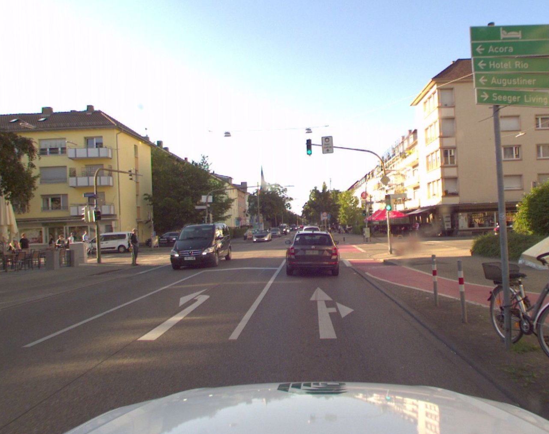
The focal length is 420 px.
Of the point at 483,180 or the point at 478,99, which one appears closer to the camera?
the point at 478,99

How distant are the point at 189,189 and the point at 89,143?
11546 millimetres

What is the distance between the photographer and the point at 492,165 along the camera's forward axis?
37.4 meters

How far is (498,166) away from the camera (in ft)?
123

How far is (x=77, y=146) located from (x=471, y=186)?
126 feet

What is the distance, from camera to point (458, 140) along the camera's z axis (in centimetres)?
3773

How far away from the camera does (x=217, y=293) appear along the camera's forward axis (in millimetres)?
9897

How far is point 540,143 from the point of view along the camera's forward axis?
3727 centimetres

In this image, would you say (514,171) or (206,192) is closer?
(514,171)

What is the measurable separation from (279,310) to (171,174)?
4251cm

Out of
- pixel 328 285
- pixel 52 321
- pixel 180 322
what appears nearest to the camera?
pixel 180 322

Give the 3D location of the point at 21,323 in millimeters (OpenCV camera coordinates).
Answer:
(-4546, 1920, 7914)

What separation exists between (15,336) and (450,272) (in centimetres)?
1050

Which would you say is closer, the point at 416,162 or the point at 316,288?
the point at 316,288

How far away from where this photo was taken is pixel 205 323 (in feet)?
22.3

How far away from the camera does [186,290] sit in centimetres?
1072

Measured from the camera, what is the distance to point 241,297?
30.2 feet

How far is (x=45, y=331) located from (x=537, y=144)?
42.2m

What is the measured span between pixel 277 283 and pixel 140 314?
171 inches

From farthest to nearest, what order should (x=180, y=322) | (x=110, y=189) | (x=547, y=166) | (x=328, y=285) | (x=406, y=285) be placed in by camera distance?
(x=110, y=189), (x=547, y=166), (x=328, y=285), (x=406, y=285), (x=180, y=322)

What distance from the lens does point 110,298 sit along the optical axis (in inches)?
408

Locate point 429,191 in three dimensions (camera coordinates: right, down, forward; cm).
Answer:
(1629, -258, 4218)

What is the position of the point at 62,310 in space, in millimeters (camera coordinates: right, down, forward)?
(-4369, 1925, 9021)
